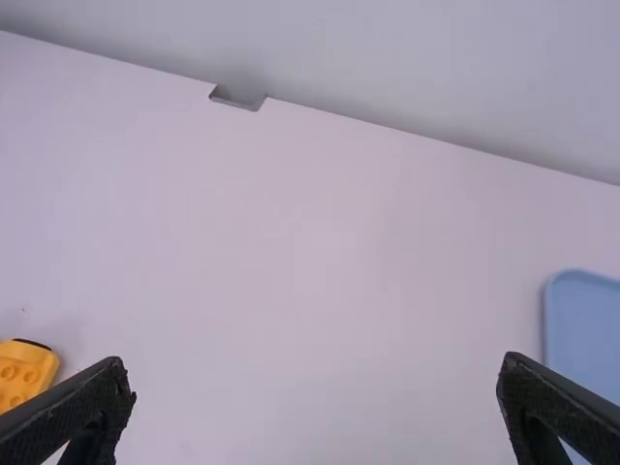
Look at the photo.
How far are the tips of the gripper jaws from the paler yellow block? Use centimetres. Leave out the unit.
26
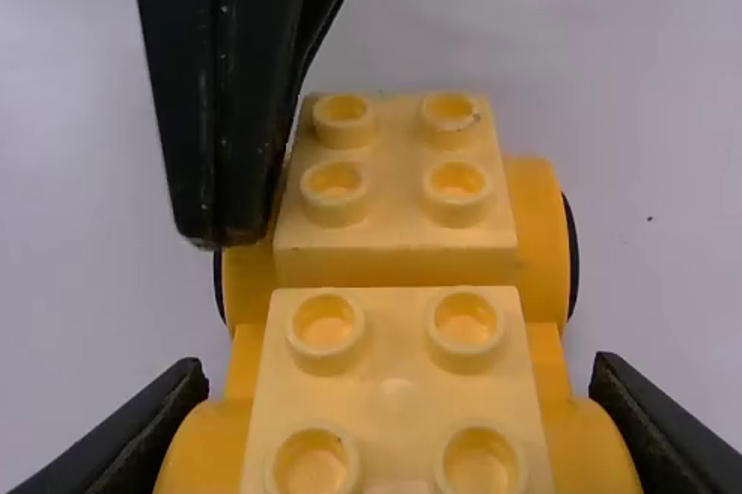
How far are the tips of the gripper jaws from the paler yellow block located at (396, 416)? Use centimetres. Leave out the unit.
3
